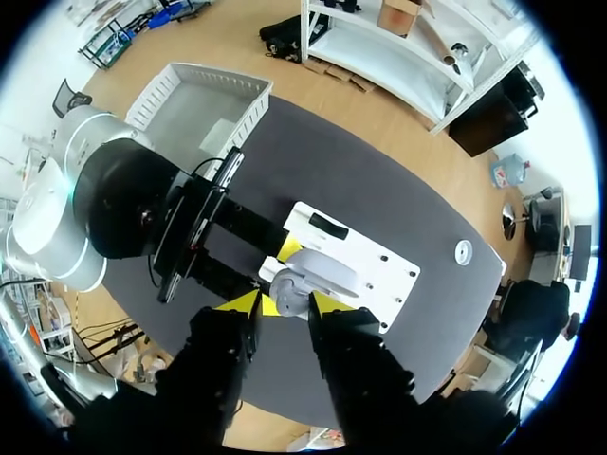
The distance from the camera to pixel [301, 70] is 119.8 cm.
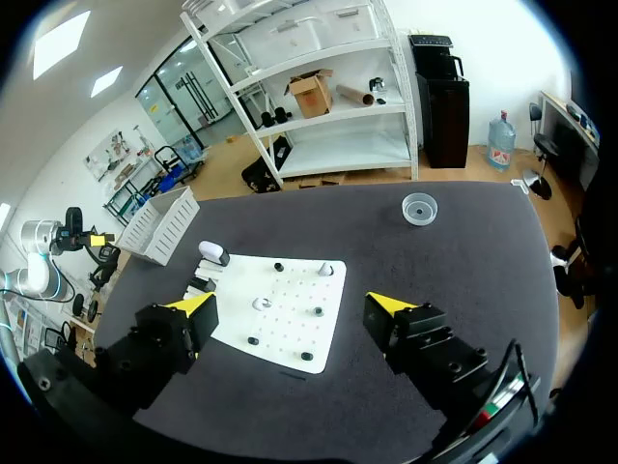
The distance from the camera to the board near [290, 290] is 28.6 cm.
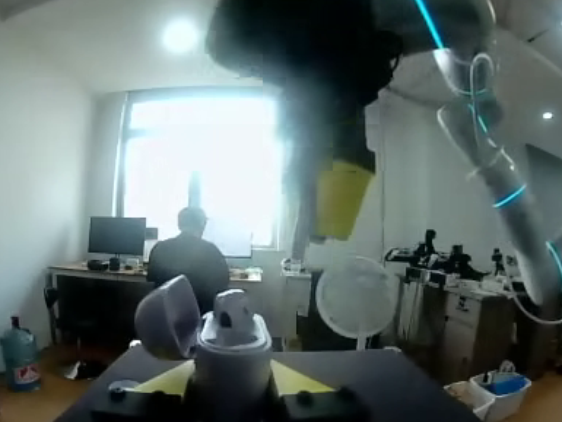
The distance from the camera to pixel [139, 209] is 286.2 cm.
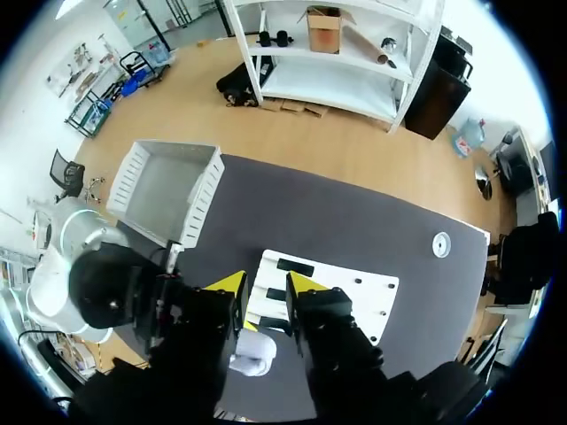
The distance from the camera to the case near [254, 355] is 8.9 cm.
